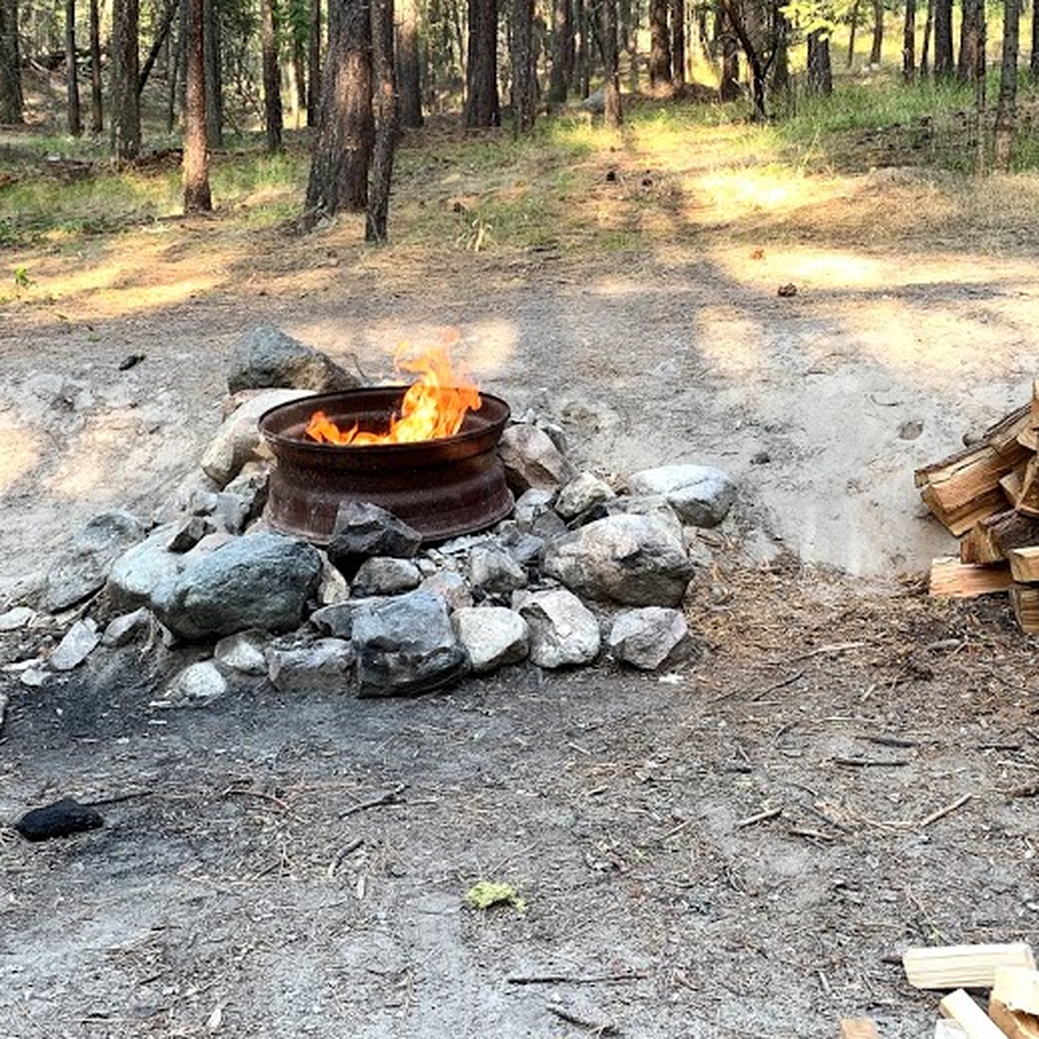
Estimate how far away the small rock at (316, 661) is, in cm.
532.8
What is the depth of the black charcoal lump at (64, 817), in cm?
425.8
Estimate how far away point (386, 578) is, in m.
5.703
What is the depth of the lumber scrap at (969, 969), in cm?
318.6
